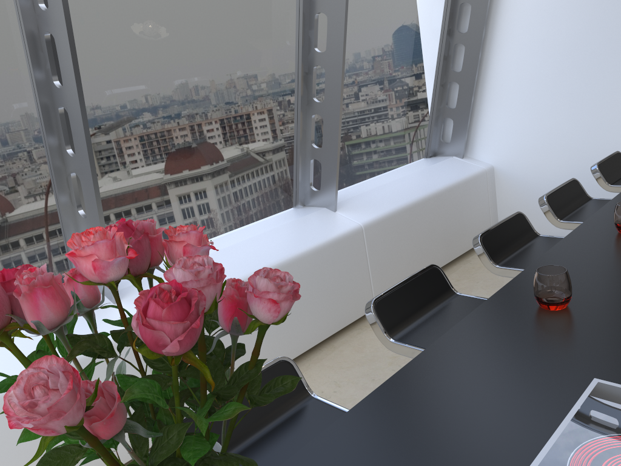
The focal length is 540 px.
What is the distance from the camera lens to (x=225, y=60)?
9.49 ft

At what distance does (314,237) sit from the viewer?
10.6 ft

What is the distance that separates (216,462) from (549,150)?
13.4 feet

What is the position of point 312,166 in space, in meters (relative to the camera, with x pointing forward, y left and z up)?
(3.58, -0.01, 0.44)

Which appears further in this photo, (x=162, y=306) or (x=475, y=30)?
(x=475, y=30)

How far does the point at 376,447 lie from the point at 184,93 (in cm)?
222

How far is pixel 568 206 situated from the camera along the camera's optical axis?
8.50ft

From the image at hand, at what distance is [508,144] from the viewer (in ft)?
14.1

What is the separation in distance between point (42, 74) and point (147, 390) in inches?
85.7

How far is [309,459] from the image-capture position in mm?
1047

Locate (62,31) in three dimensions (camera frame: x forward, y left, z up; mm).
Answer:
(2025, 935, 757)

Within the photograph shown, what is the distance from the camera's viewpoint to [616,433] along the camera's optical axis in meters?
0.97

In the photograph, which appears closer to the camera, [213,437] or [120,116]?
[213,437]

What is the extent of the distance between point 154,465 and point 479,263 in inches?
154

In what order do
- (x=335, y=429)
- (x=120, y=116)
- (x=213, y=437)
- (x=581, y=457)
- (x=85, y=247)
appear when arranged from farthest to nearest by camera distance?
1. (x=120, y=116)
2. (x=335, y=429)
3. (x=581, y=457)
4. (x=213, y=437)
5. (x=85, y=247)

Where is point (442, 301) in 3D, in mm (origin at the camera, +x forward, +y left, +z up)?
(1869, -458, -237)

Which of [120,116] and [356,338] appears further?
[356,338]

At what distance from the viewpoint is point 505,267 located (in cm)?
207

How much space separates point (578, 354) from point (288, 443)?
0.70m

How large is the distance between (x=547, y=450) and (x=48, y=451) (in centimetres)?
83

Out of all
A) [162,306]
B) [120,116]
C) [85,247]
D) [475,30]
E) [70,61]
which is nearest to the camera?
[162,306]

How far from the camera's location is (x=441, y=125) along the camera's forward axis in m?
4.57

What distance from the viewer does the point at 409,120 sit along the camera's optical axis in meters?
4.32
